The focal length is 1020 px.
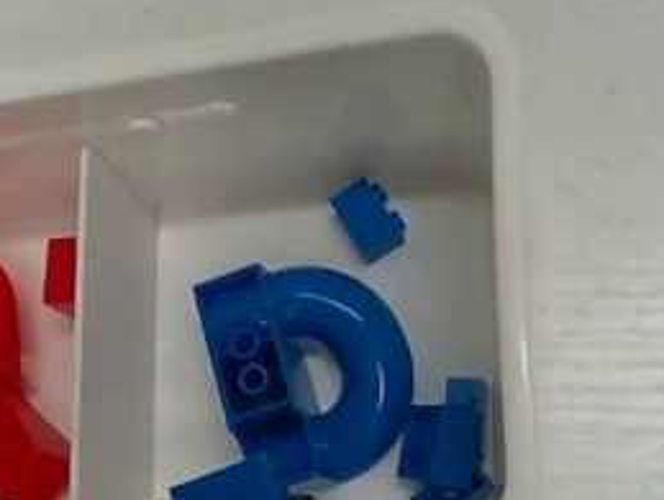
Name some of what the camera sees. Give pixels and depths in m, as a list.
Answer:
- small blue brick (234, 498): 0.147 m

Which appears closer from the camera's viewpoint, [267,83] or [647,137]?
[267,83]

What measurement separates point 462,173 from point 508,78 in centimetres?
5.6

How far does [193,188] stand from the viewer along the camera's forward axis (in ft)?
0.776

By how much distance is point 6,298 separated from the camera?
0.776 feet

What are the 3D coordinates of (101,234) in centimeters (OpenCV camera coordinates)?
(-4.9, -0.3, 21.7)

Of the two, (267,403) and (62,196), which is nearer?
(267,403)

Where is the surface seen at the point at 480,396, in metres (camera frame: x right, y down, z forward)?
(0.030, 0.030, 0.207)

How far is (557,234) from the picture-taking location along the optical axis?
22.8 centimetres

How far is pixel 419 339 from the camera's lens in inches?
8.87

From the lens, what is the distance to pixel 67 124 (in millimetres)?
209

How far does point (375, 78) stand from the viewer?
0.647 ft

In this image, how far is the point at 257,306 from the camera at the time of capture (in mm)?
214

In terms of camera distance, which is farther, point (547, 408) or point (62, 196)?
point (62, 196)

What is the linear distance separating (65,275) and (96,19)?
0.082m

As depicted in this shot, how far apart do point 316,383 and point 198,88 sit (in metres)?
0.069

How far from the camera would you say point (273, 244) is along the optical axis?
0.240 m
